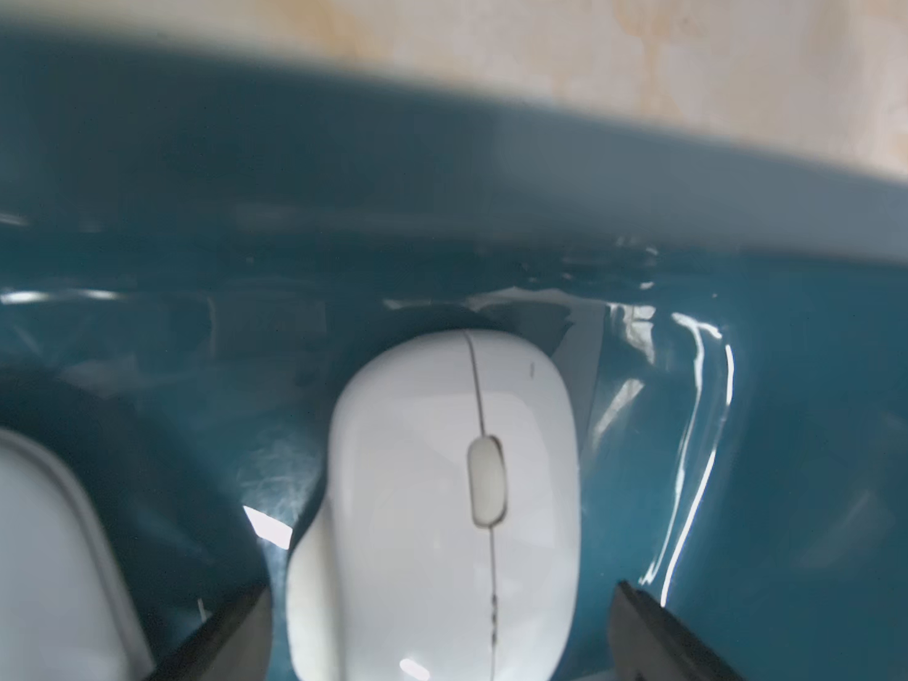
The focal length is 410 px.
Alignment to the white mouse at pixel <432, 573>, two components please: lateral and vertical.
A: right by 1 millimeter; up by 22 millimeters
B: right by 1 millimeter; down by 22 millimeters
A
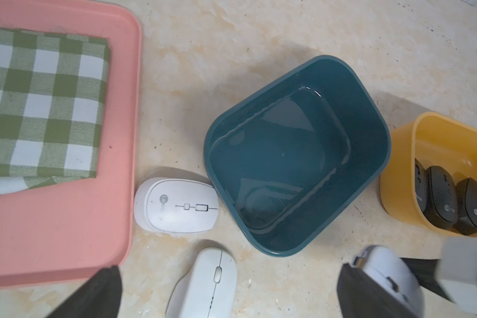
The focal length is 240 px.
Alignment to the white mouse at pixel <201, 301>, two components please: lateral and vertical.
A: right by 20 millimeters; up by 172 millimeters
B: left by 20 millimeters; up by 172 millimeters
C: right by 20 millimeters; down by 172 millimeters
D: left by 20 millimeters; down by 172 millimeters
D
